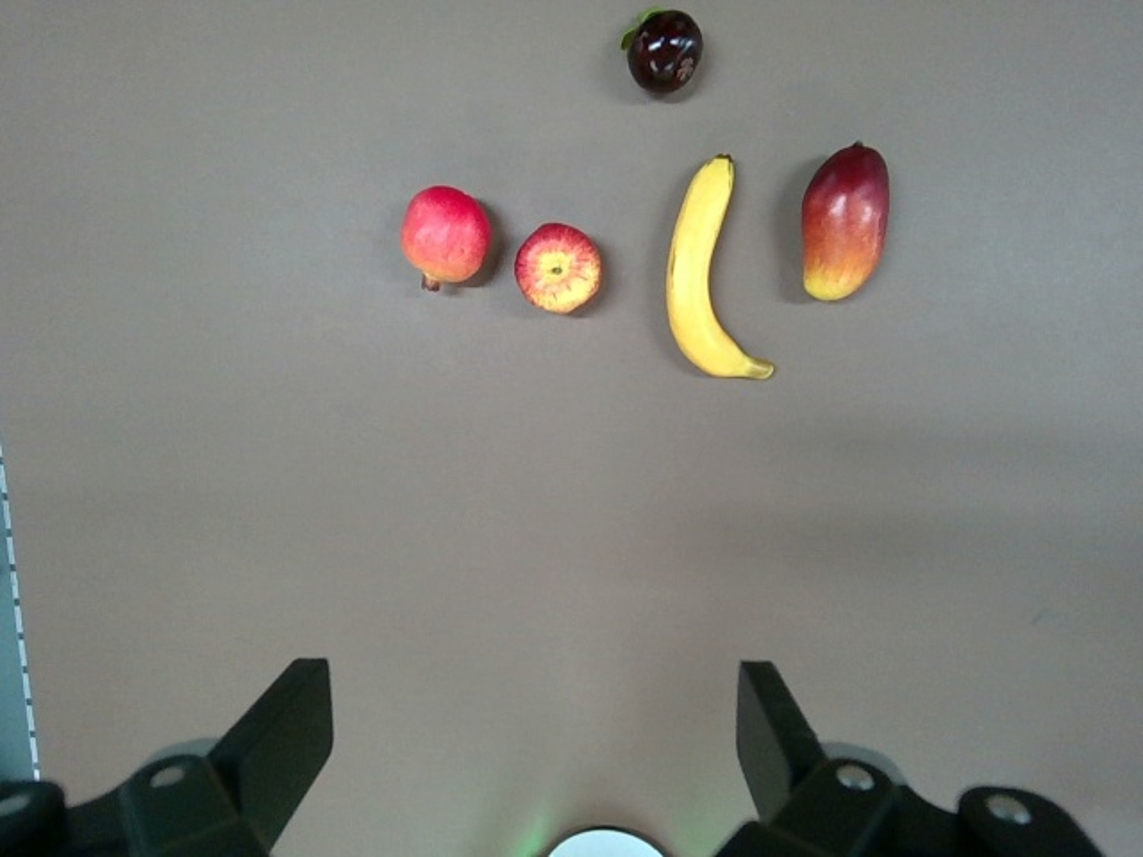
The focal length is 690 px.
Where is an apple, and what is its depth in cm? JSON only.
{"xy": [558, 268], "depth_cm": 57.0}
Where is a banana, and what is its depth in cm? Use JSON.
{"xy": [700, 268], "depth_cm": 58.3}
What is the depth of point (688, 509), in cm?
65.2
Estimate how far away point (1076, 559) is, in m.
0.619
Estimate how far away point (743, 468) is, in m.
0.640
